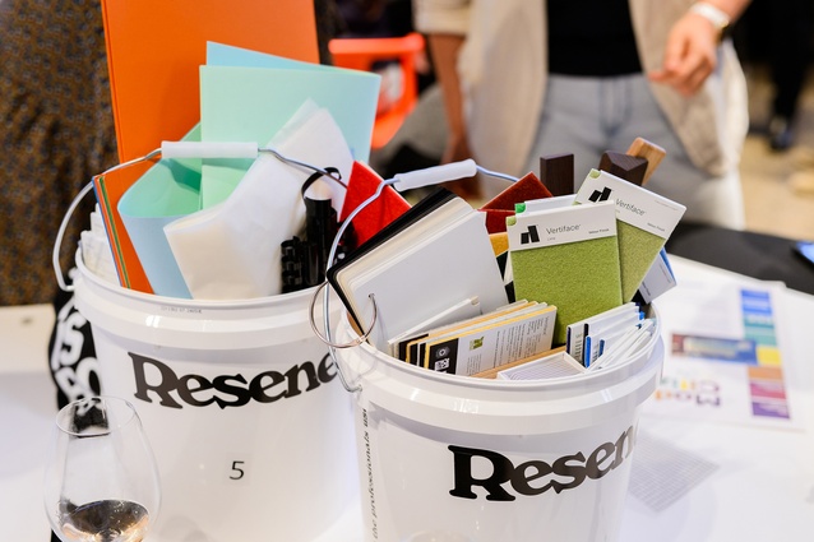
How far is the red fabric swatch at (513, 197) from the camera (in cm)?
65.7
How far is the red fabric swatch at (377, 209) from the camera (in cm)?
65.0
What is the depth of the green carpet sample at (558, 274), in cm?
60.4
